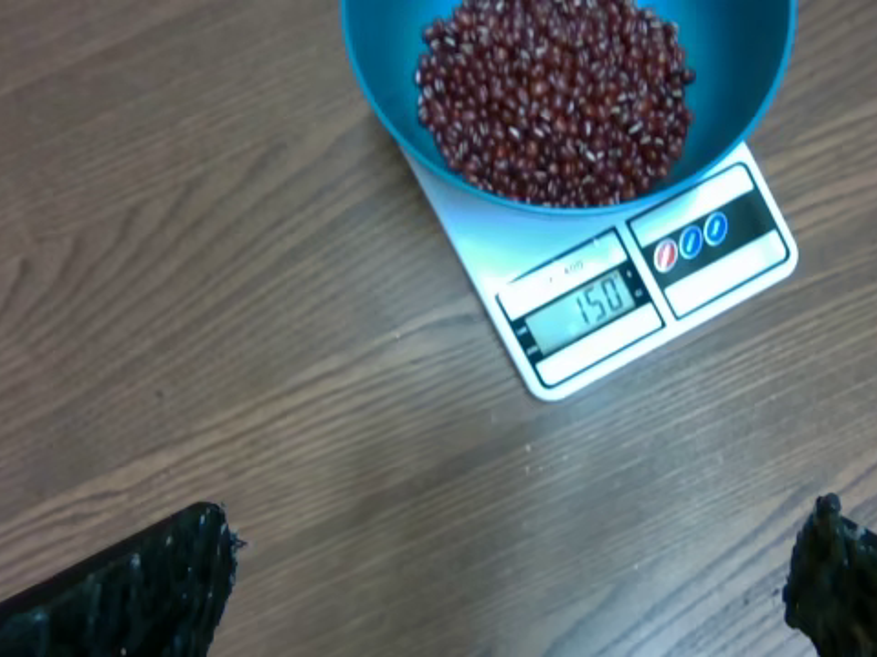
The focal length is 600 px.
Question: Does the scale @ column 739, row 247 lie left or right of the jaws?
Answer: Right.

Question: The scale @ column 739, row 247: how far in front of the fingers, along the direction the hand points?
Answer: 21.2 cm.

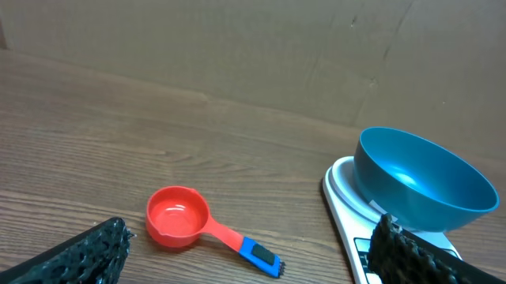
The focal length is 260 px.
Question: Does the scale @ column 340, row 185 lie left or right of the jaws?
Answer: Right.

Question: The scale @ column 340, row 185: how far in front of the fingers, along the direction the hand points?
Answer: 22.1 cm.

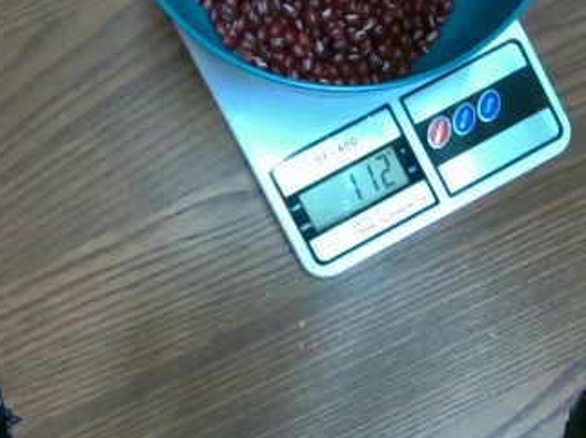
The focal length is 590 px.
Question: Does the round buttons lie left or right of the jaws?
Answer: Right.

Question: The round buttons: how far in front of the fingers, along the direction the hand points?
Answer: 21.2 cm.

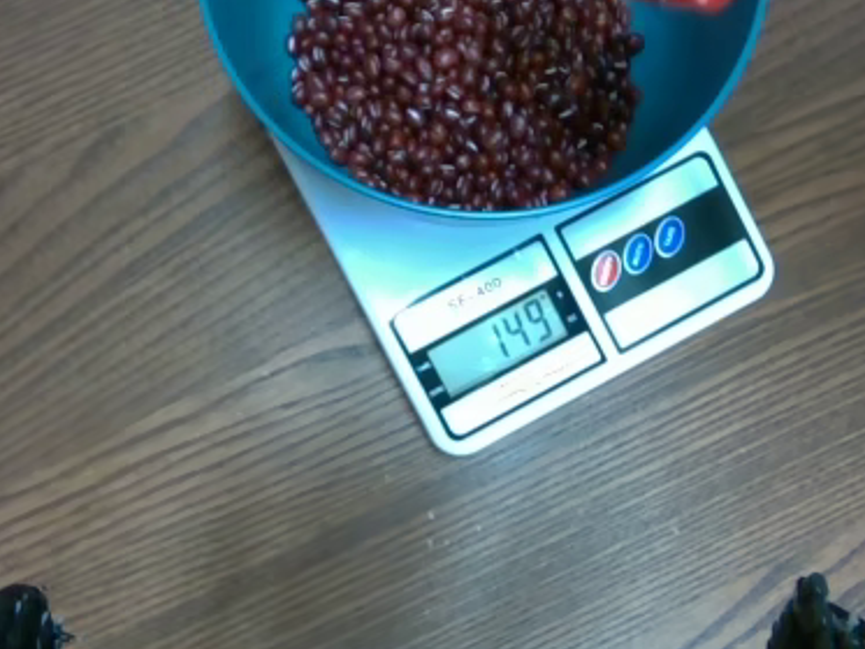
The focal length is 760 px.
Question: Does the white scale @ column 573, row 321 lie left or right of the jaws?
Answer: Right.

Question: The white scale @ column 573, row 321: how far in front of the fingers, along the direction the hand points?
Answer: 19.9 cm.

